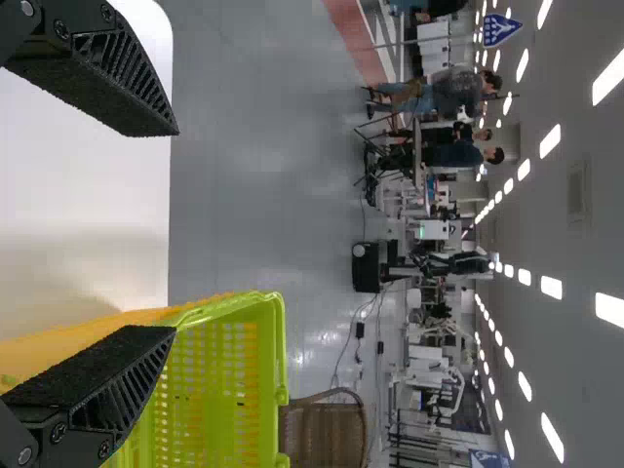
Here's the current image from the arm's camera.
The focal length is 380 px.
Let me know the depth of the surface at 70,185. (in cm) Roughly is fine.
45cm.

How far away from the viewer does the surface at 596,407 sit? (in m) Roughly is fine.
Somewhere near 4.20m.

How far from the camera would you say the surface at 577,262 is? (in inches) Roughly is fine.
The surface at 577,262 sits about 185in away.

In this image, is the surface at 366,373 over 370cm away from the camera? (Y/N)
Y

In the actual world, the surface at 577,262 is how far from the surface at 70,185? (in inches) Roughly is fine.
roughly 219in

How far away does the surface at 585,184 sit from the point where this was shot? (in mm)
It's 4470mm away.

